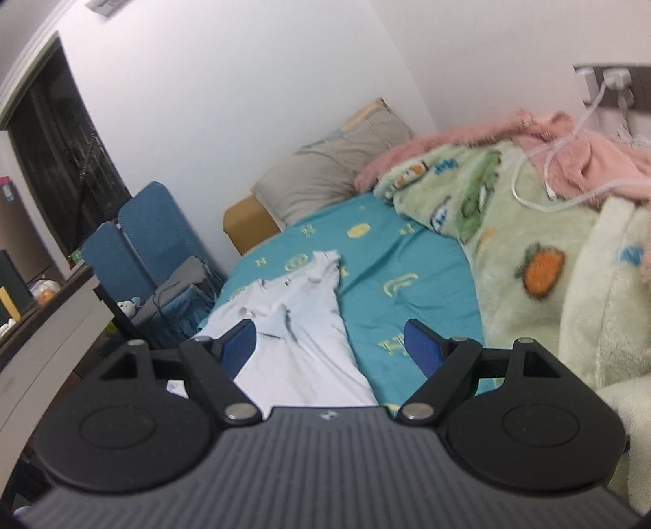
Tell me the distance between the camera and pixel (305, 414). Measure in m. Format: JSON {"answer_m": 0.057}
Tell me the distance between the camera and pixel (149, 306). Measure in m. Format: JSON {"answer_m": 1.186}
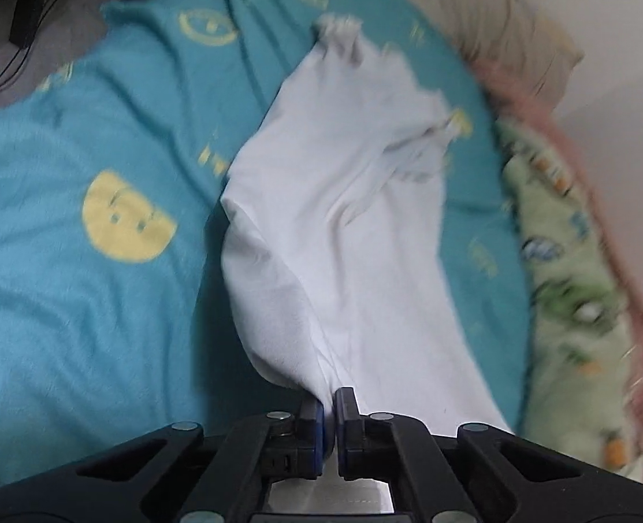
Tell me the distance between the camera and pixel (374, 163). Measure in m. Format: JSON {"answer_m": 0.490}
Tell me the distance between the camera and pixel (632, 468). Measure in m. Format: JSON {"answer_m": 0.435}
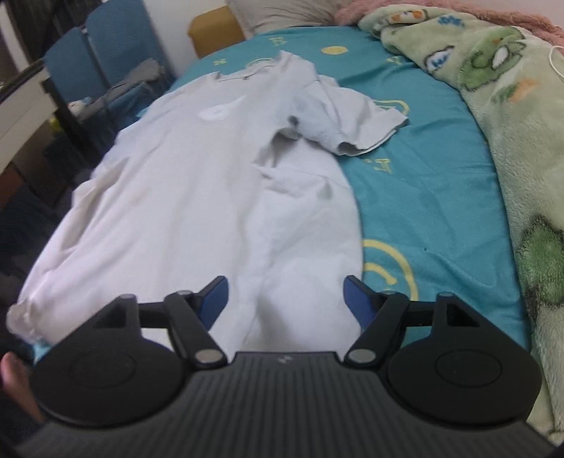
Tell me the distance between the camera and pixel (385, 111). Measure in m. Format: JSON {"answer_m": 0.356}
Tell me the distance between the camera and pixel (493, 311). Measure in m. Format: JSON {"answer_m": 0.160}
